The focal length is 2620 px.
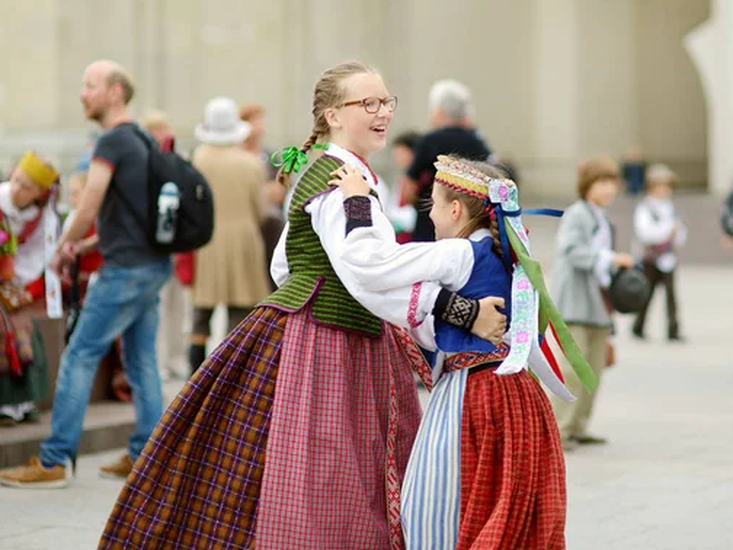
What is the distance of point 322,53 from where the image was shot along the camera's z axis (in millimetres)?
40982

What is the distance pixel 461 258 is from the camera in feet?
24.4

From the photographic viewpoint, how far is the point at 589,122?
4873cm

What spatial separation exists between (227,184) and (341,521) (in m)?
8.79

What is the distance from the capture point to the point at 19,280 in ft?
42.9

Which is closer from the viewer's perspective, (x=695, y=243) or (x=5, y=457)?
(x=5, y=457)

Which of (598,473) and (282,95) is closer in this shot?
(598,473)

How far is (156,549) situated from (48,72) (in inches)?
1140

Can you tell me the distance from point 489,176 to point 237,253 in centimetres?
860

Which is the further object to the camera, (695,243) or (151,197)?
(695,243)

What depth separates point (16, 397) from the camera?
42.1 feet

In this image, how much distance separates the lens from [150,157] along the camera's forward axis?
11446 mm

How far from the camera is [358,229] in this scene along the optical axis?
7424mm

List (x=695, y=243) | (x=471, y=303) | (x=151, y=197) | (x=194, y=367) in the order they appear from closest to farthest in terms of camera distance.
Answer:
(x=471, y=303)
(x=151, y=197)
(x=194, y=367)
(x=695, y=243)

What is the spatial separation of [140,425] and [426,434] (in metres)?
4.36

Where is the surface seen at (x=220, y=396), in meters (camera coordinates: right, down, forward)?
(-0.44, 0.36, 7.81)

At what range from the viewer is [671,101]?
50.9 m

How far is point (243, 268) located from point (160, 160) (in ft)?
15.5

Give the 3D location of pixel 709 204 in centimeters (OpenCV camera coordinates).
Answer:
(504, -104, 3852)

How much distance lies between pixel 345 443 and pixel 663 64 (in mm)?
43481

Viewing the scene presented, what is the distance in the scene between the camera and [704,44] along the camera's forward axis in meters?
39.3

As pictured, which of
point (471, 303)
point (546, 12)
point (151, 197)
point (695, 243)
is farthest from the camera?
point (546, 12)

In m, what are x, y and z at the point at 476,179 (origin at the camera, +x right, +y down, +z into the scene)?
(0.32, -0.28, 7.60)
